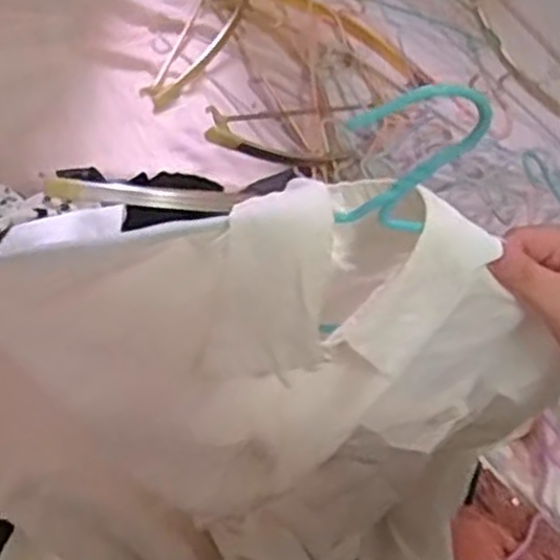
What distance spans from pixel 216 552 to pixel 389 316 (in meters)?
0.320

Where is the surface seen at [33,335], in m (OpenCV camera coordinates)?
(-0.127, 0.028, 0.422)

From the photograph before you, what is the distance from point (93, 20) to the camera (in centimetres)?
114.5

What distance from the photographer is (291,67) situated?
3.763 feet

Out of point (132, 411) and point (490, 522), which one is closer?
point (132, 411)

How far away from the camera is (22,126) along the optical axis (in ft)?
3.465

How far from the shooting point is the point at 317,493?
70.0cm

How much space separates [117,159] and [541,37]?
24.51 inches

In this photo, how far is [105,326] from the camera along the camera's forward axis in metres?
0.433

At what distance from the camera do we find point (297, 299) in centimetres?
40.7

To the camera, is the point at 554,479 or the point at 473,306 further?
the point at 554,479

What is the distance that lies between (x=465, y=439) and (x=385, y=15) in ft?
2.359

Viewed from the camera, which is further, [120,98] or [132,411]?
[120,98]

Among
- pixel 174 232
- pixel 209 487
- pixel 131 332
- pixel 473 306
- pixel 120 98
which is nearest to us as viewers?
pixel 174 232

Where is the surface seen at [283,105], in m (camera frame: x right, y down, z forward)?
(0.005, -0.239, 1.131)

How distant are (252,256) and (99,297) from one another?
0.269 ft

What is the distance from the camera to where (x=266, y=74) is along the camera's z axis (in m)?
1.145

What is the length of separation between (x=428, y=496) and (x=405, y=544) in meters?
0.049

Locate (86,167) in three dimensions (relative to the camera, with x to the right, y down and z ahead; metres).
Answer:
(-0.249, -0.144, 1.047)

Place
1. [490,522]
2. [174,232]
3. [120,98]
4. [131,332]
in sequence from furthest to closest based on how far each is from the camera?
[120,98], [490,522], [131,332], [174,232]

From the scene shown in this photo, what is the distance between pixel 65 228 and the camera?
2.619 ft

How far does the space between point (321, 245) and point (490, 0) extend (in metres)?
0.978

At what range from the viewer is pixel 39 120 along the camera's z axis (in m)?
1.064
